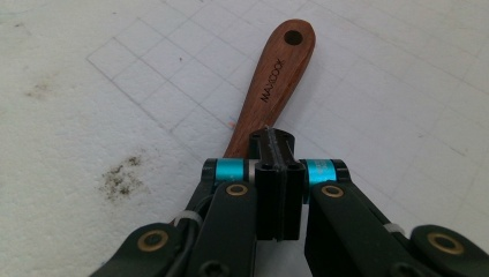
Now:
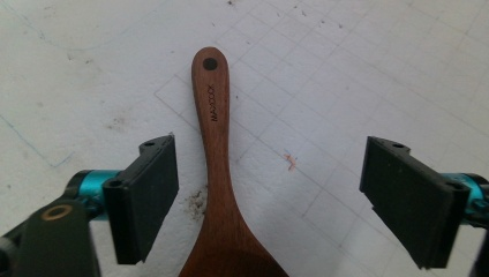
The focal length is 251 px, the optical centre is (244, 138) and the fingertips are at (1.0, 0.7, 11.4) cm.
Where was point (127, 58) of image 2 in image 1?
[62, 21]
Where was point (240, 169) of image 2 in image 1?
[173, 139]
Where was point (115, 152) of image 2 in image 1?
[31, 122]
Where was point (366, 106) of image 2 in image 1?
[338, 66]
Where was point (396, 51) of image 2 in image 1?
[380, 4]
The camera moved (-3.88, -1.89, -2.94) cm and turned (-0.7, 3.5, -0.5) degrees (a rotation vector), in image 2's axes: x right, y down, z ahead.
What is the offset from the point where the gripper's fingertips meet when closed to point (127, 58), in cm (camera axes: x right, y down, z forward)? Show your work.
Same point in image 1: (62, 21)
Lens distortion: small
Without the rotation = (62, 21) rotated by (0.7, -3.5, 0.5) degrees = (37, 10)
Parallax in x = 37 - 127 = -90 px
Pixels from centre = 37 - 244 = -207 px
Depth = (focal length * move right - pixels from centre * move ahead) / parallax = (251 * (-3.88) - (-207) * (-2.94)) / (-90) = (-973.88 - 608.58) / (-90) = -1582.46 / (-90) = 17.6 cm
Right of the camera = (x - centre x) * depth / focal length = (127 - 244) * 17.6 / 251 = -8.2 cm
Down from the camera = (y - centre y) * depth / focal length = (58 - 138) * 17.6 / 251 = -5.6 cm
Offset = (right, down, depth) - fingertips = (-8.2, -5.6, 17.6) - (1.0, 0.7, 11.4) = (-9.2, -6.3, 6.2) cm
Between the fingers? no
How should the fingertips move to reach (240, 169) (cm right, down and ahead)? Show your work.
Same point in image 1: (173, 139)
Lens distortion: small
Without the rotation = (173, 139) rotated by (0.7, -3.5, 0.5) degrees = (156, 135)
Parallax in x = 156 - 240 = -84 px
Pixels from centre = 156 - 244 = -88 px
Depth = (focal length * move right - pixels from centre * move ahead) / parallax = (251 * (-3.88) - (-88) * (-2.94)) / (-84) = (-973.88 - 258.72) / (-84) = -1232.6 / (-84) = 14.7 cm
Right of the camera = (x - centre x) * depth / focal length = (240 - 244) * 14.7 / 251 = -0.2 cm
Down from the camera = (y - centre y) * depth / focal length = (169 - 138) * 14.7 / 251 = 1.8 cm
Offset = (right, down, depth) - fingertips = (-0.2, 1.8, 14.7) - (1.0, 0.7, 11.4) = (-1.2, 1.1, 3.3) cm
Between the fingers? no
